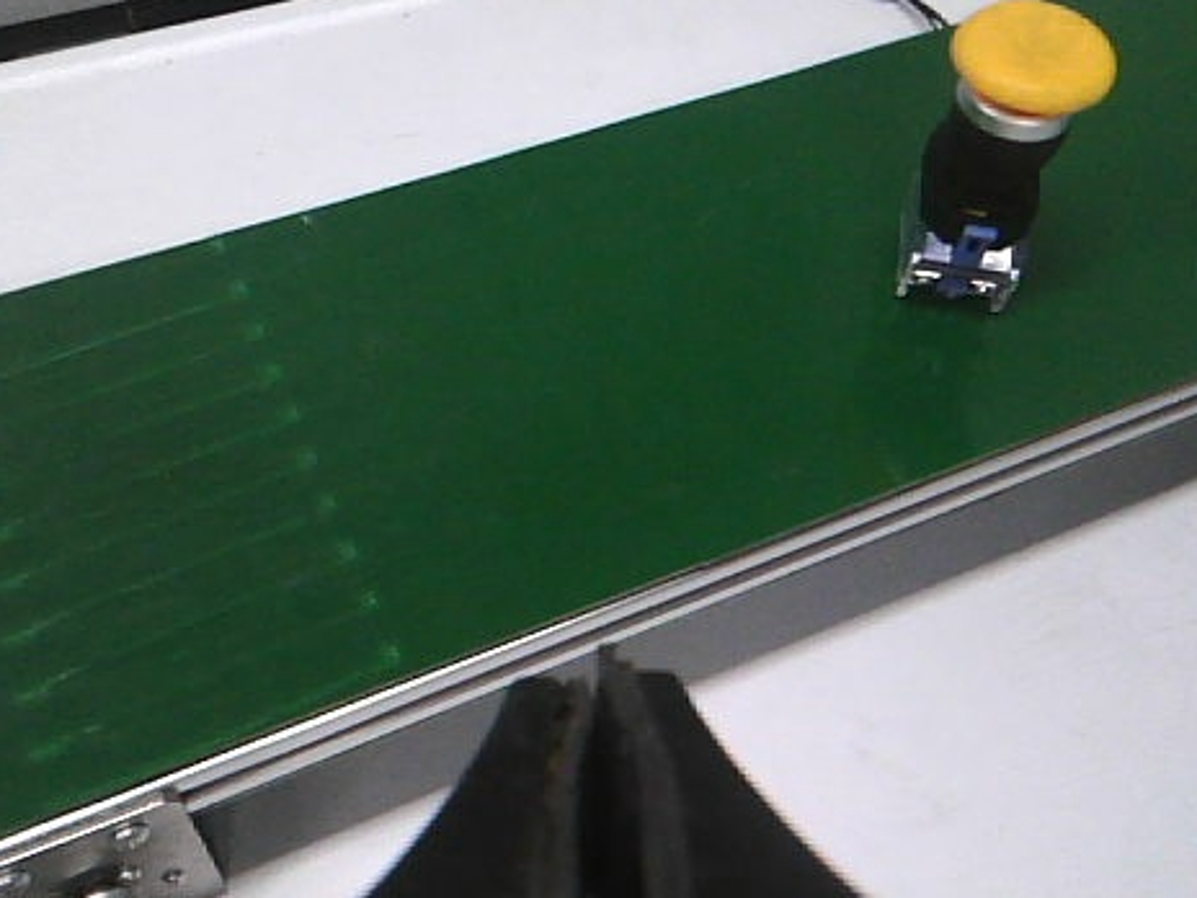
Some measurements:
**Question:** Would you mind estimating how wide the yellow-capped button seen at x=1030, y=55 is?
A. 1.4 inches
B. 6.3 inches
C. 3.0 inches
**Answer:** A.

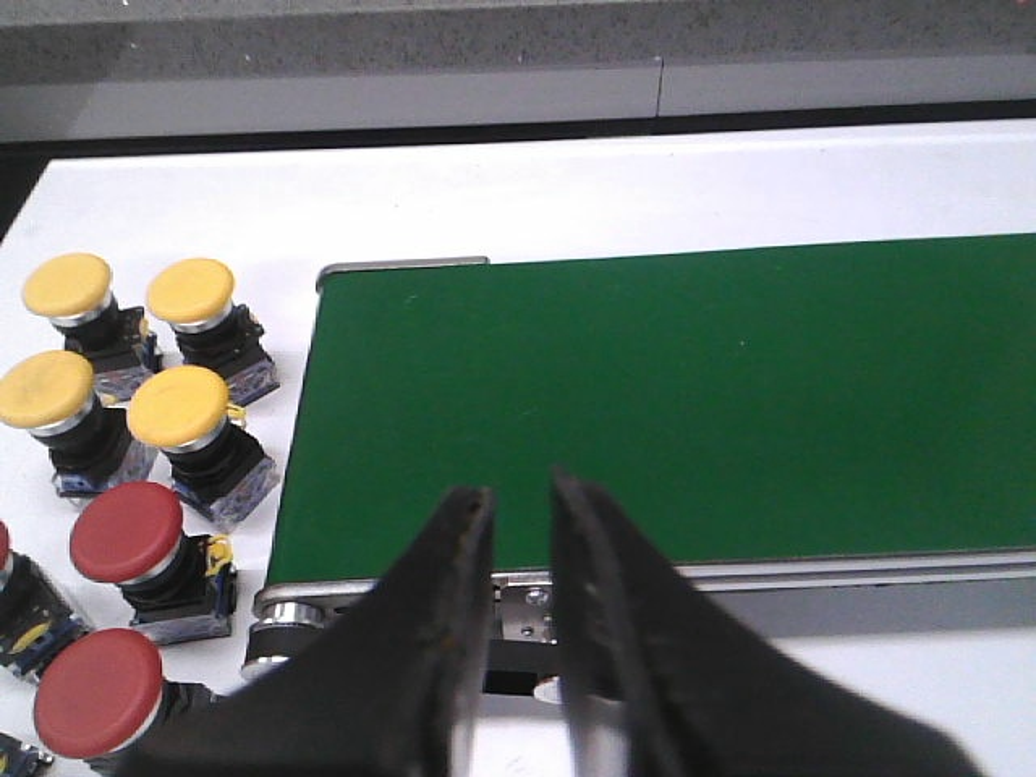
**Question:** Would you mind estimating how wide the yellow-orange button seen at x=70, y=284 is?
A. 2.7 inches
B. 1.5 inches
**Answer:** B.

